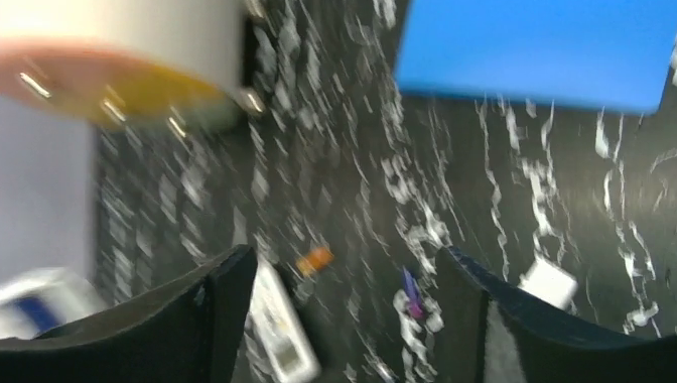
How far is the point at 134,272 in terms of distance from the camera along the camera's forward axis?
67.2 cm

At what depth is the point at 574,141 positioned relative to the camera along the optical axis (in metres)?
0.353

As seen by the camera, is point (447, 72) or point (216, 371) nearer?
point (216, 371)

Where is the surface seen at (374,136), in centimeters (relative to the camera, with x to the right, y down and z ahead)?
(3.8, -5.8, 46.2)

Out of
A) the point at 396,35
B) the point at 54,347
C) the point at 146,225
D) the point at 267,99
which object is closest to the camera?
the point at 54,347

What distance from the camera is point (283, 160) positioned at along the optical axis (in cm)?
52.9

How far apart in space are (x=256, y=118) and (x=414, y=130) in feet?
0.724

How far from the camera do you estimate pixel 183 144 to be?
638 mm

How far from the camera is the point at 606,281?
32.8 cm

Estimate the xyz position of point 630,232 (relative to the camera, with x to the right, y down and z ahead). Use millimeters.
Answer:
(227, 32, 323)

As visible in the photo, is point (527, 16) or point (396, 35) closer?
point (527, 16)

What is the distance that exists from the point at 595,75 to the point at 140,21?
38.6 centimetres

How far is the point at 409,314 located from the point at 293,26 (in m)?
0.366

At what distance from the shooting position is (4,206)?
67.1cm

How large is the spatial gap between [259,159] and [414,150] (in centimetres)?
20.9

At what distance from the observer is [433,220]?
41.5 centimetres

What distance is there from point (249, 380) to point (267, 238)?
6.76 inches

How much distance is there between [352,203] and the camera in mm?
469

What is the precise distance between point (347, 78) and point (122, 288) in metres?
0.481

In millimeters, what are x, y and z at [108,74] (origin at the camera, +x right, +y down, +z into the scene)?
(-206, -105, 405)

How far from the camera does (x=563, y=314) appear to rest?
0.085 m

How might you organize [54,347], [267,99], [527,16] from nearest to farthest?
[54,347] → [527,16] → [267,99]

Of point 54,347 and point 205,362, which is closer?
point 54,347
